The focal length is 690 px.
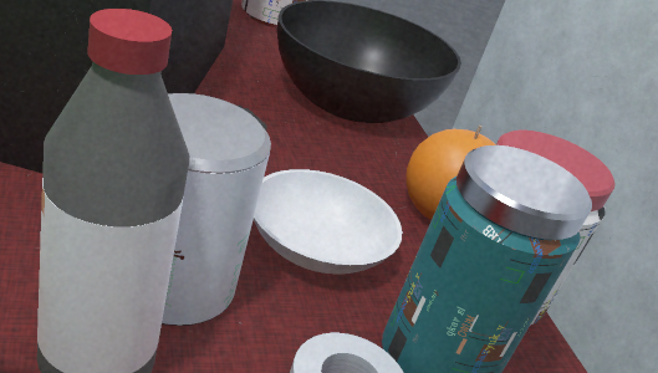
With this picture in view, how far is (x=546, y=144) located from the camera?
43.9cm

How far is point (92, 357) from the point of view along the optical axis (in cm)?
30.5

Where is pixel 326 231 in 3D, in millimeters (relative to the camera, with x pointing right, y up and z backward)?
(-2, -32, -483)

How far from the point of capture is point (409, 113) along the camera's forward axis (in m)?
0.624

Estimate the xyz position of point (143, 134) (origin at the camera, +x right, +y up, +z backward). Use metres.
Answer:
(-0.070, 0.020, -0.259)

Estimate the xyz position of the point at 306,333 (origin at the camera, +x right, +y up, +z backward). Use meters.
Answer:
(-0.013, -0.086, -0.400)

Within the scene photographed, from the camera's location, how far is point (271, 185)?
0.479m

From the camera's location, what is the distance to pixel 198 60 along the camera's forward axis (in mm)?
591

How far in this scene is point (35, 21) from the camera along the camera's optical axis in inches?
15.87

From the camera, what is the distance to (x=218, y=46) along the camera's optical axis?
2.228 feet

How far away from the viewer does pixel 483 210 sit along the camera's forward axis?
32.6 centimetres

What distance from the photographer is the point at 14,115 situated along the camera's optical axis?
43.7 centimetres
